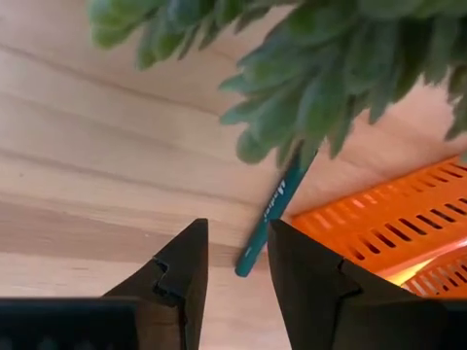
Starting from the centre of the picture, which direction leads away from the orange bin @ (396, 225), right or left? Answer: left
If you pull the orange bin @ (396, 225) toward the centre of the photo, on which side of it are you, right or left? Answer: left
